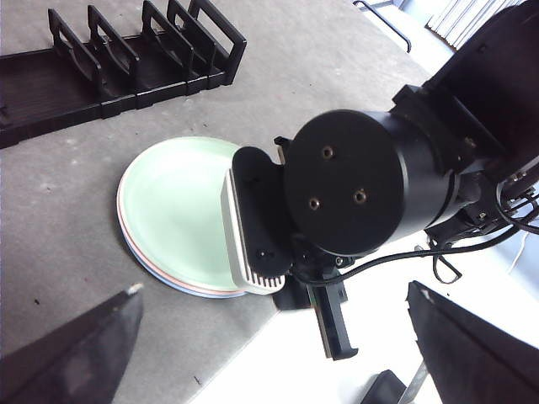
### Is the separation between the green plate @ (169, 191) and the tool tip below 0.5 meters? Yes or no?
yes

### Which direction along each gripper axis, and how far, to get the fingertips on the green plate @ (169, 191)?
0.126 meters to the left, 0.074 meters down, 0.321 meters forward

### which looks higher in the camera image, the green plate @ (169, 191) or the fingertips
the green plate @ (169, 191)

